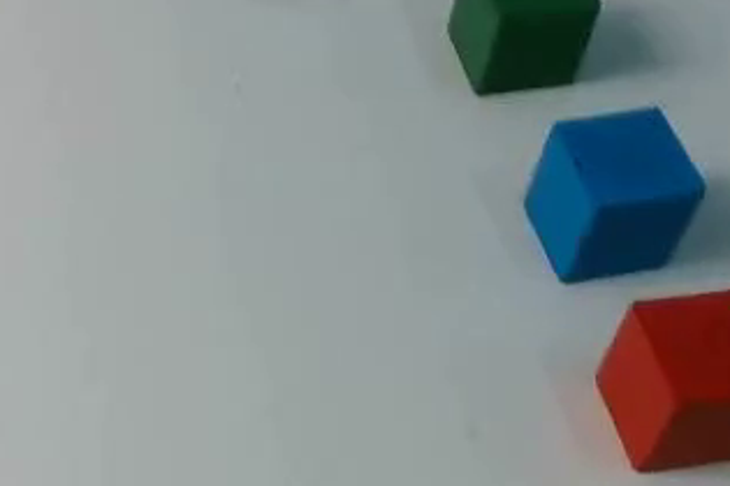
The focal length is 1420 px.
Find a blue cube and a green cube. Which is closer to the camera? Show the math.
Blue cube: at (612, 197), depth ≈ 57.8 cm
Green cube: at (527, 8), depth ≈ 64.9 cm
Compare the depths: 57.8 < 64.9
Answer: blue cube
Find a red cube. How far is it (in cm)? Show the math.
Pixel: (696, 378)
Endpoints: (686, 297), (709, 462)
Size in the image = √((709 - 686)² + (462 - 297)²) = 167 px
True size ≈ 6.5 cm
Distance = focal length × true size / size in the image = 1420 × 6.5 / 167 = 55.3 cm
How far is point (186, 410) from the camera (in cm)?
56.5
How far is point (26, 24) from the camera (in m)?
0.697
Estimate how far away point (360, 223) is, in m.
0.631
